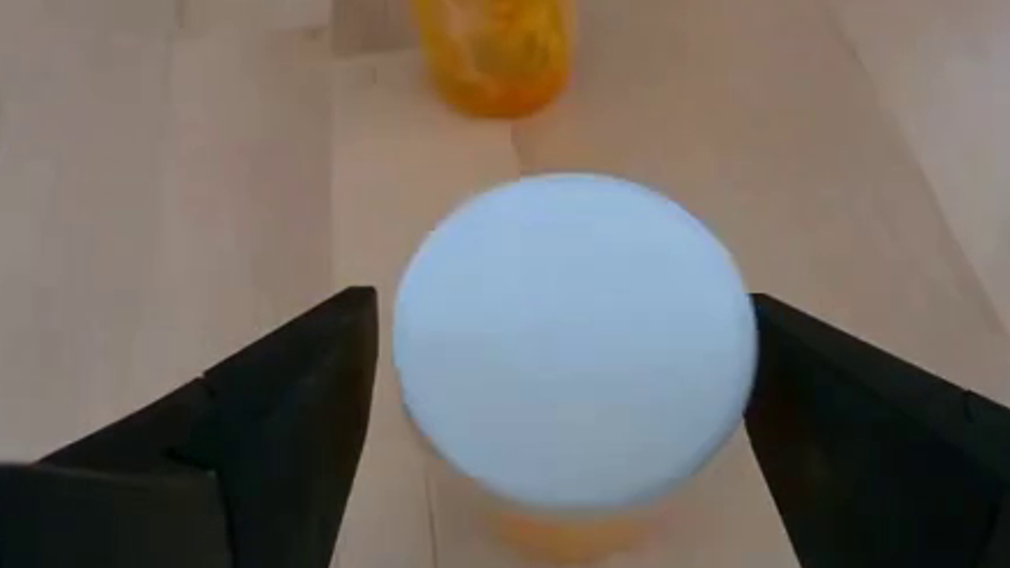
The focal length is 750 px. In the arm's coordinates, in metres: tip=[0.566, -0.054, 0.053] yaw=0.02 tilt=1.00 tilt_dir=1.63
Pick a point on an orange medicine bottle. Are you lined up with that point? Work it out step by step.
Orange medicine bottle: pixel (569, 352)
Going straight down, the gripper lands at: (558, 330)
Gap right in the picture ≈ 0.001 m
Gap up in the picture ≈ -0.012 m
Picture right, in the arm's axes = (cos(yaw), sin(yaw)) = (cos(0.02), sin(0.02)) = (1.000, 0.020)
Picture up, in the arm's axes = (-sin(yaw), cos(yaw)) = (-0.020, 1.000)
Move = gap right × picture right + gap up × picture up = 0.001 × (1.000, 0.020) + (-0.012) × (-0.020, 1.000) = (0.001, -0.012) m
Goal = tip + move = (0.566, -0.054) + (0.001, -0.012) = (0.567, -0.066) m
Length of the move = √(0.001² + (-0.012)²) = 0.012 m
Lined up (within 0.02 m)? 0.012 < 0.02, so yes
